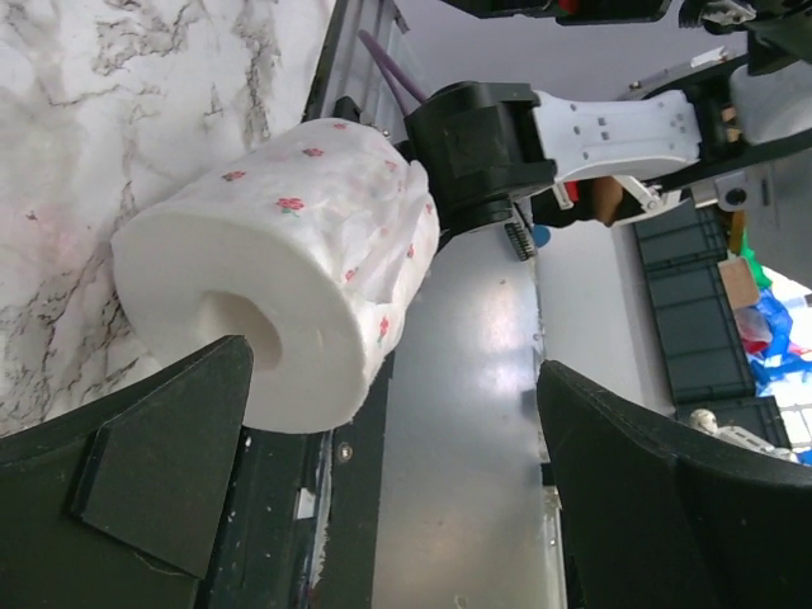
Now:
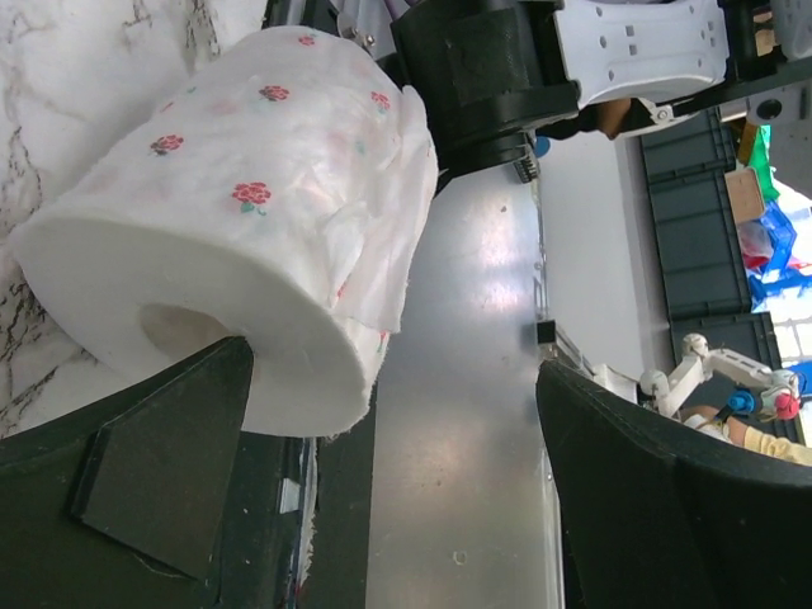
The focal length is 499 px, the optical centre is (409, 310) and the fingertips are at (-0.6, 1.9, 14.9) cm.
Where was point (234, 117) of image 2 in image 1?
[282, 163]
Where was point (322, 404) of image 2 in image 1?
[328, 388]
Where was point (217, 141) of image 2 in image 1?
[269, 175]
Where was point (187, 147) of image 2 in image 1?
[247, 177]
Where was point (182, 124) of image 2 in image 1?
[245, 167]
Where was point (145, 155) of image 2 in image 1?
[217, 181]
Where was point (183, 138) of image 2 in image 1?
[245, 173]
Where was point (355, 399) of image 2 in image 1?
[356, 379]
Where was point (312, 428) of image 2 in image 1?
[319, 419]
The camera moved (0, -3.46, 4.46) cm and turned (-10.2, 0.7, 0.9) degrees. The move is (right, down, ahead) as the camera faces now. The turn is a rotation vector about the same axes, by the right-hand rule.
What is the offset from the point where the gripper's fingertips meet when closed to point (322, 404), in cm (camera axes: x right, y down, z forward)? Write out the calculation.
Same point in image 1: (328, 388)
Lens distortion: small
Without the rotation = (328, 388) rotated by (10.2, -0.7, -0.9) degrees = (323, 300)
Shift in y = 300 - 404 = -104 px
Pixels from centre = 300 - 310 = -10 px
Depth = (focal length × move down - pixels from centre × move ahead) / shift = (499 × (-3.46) - (-10) × 4.46) / (-104) = (-1726.54 - (-44.6)) / (-104) = -1681.94 / (-104) = 16.2 cm
Right of the camera = (x - centre x) × depth / focal length = (322 - 409) × 16.2 / 499 = -2.8 cm
Down from the camera = (y - centre y) × depth / focal length = (404 - 310) × 16.2 / 499 = 3.1 cm
From the fingertips = (right, down, depth) - fingertips = (-2.8, 3.1, 16.2) - (-0.6, 1.9, 14.9) = (-2.2, 1.2, 1.3) cm
Between the fingers? maybe
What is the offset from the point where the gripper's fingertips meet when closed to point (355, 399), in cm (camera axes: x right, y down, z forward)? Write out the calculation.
Same point in image 1: (356, 379)
Lens distortion: small
Without the rotation = (356, 379) rotated by (10.2, -0.7, -0.9) degrees = (351, 291)
Shift in y = 291 - 399 = -108 px
Pixels from centre = 291 - 310 = -19 px
Depth = (focal length × move down - pixels from centre × move ahead) / shift = (499 × (-3.46) - (-19) × 4.46) / (-108) = (-1726.54 - (-84.74)) / (-108) = -1641.8 / (-108) = 15.2 cm
Right of the camera = (x - centre x) × depth / focal length = (355 - 409) × 15.2 / 499 = -1.6 cm
Down from the camera = (y - centre y) × depth / focal length = (399 - 310) × 15.2 / 499 = 2.7 cm
From the fingertips = (right, down, depth) - fingertips = (-1.6, 2.7, 15.2) - (-0.6, 1.9, 14.9) = (-1.0, 0.8, 0.3) cm
Between the fingers? yes
